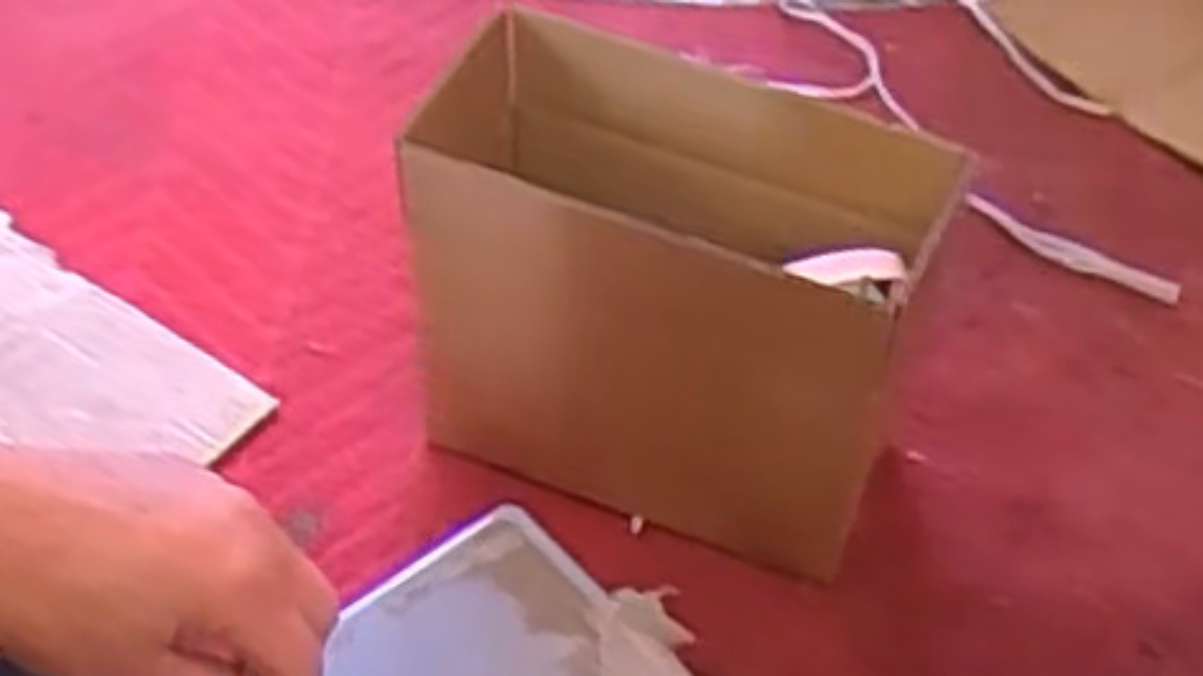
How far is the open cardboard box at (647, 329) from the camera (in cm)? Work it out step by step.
Opposite edges: (401, 206), (898, 366)
Real span ≈ 29.6 cm
Span in pixels = sqrt((898 - 401)^2 + (366 - 206)^2) = 522 px
Focal length ≈ 1680 px
Distance = focal length * real span / span in pixels = 1680 * 29.6 / 522 = 95.3 cm
